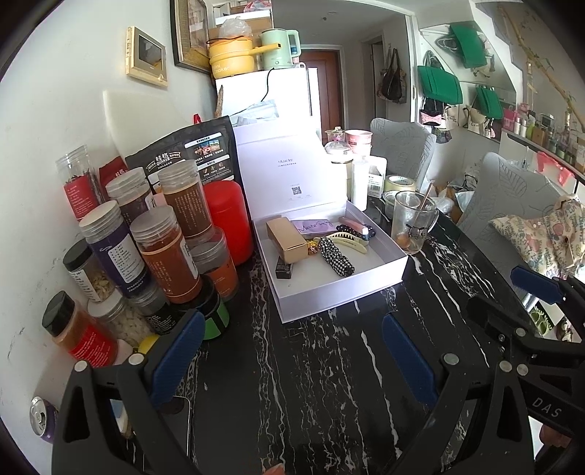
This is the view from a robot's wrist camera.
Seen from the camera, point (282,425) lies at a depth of 21 cm.
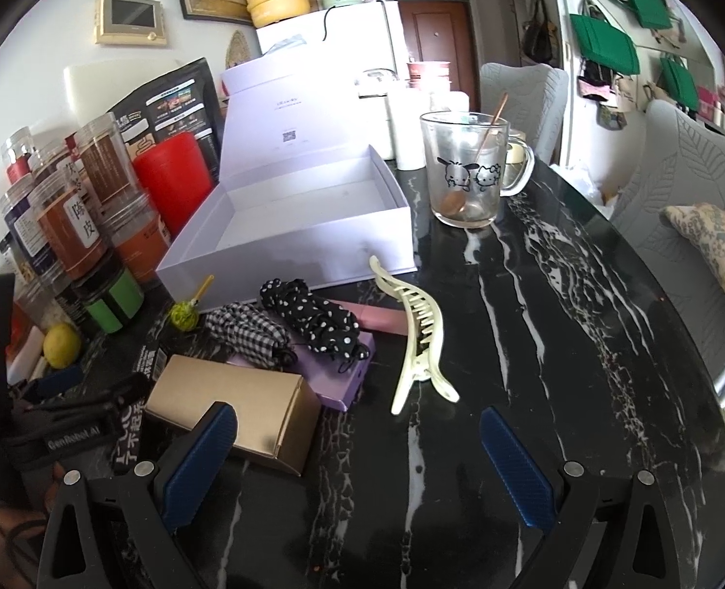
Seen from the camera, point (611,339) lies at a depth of 16 cm.
